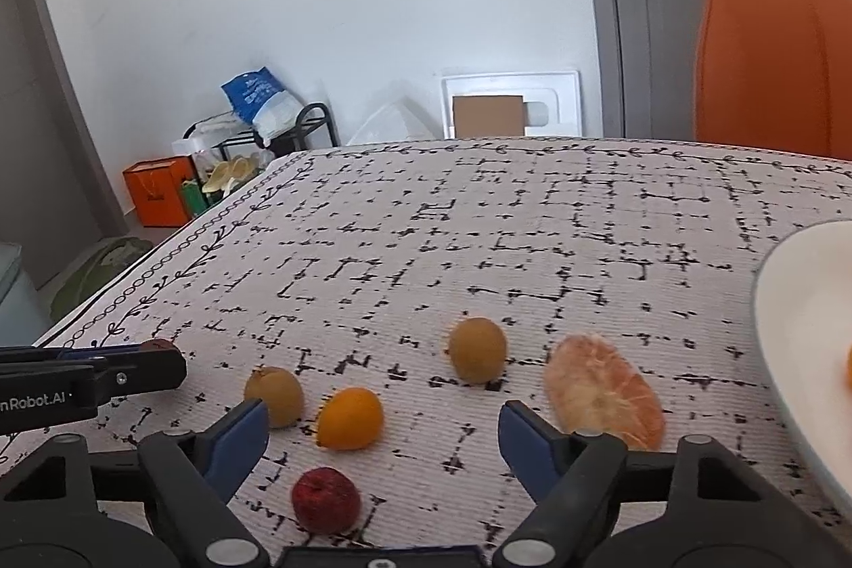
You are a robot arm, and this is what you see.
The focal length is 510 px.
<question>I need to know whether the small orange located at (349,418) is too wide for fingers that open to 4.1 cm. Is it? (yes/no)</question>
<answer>no</answer>
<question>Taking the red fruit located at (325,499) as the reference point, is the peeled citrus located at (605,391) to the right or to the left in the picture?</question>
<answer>right</answer>
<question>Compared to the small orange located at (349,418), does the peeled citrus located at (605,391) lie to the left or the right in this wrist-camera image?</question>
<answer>right</answer>
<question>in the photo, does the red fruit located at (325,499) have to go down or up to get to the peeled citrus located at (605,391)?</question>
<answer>up</answer>
